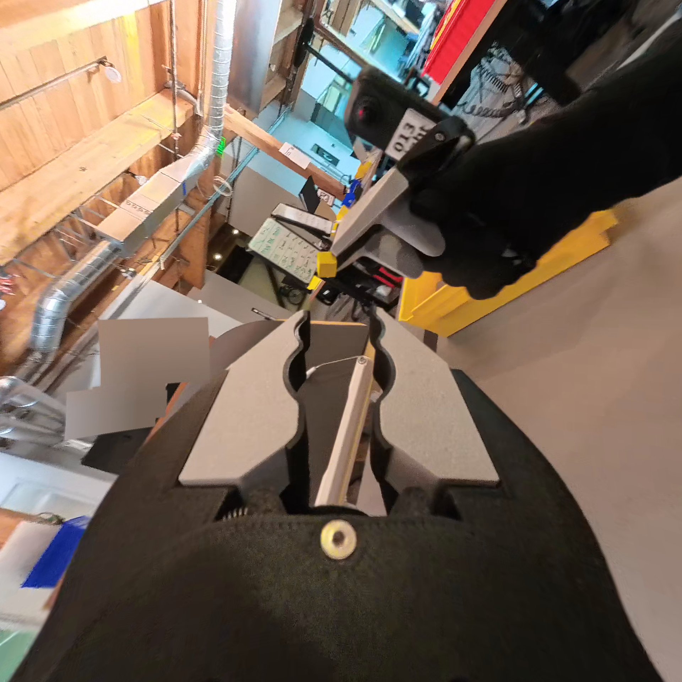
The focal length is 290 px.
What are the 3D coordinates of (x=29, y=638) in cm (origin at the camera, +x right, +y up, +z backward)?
(-346.2, -330.8, -317.8)

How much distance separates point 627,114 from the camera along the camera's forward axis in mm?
164

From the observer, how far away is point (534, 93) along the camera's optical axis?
2092mm

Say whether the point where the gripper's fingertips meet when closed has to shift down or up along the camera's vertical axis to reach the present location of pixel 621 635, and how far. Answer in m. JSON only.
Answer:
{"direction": "down", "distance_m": 0.059}

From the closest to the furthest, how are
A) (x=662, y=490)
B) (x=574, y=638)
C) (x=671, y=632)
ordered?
1. (x=574, y=638)
2. (x=671, y=632)
3. (x=662, y=490)

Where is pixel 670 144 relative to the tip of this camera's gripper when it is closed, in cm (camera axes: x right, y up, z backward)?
(18.7, 9.6, -1.1)

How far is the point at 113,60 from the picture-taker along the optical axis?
2.873m

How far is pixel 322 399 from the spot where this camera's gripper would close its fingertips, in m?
0.255

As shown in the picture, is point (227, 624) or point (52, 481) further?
point (52, 481)

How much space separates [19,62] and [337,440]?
12.338 feet

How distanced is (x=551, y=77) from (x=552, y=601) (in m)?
1.897

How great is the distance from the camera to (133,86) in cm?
325.6

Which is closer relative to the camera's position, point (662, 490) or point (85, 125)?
point (662, 490)

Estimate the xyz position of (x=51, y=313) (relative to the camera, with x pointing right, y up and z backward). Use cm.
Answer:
(-262.6, 25.0, -259.4)

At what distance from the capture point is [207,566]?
4.6cm

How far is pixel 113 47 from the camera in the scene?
9.190ft

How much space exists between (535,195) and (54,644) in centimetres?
25.8

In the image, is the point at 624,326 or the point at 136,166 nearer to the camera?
the point at 624,326

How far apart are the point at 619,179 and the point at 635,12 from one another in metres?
2.527

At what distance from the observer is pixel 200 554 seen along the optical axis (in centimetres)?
4.7

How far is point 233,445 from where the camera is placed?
0.069 m

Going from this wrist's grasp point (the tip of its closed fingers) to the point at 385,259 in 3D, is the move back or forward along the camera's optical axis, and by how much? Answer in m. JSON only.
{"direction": "forward", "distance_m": 0.054}

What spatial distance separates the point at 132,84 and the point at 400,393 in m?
4.879

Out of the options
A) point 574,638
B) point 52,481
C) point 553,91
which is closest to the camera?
point 574,638

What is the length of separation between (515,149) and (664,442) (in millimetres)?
250

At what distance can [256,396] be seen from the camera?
0.273 ft

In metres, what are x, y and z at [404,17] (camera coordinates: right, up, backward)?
(1.046, 5.365, -4.746)
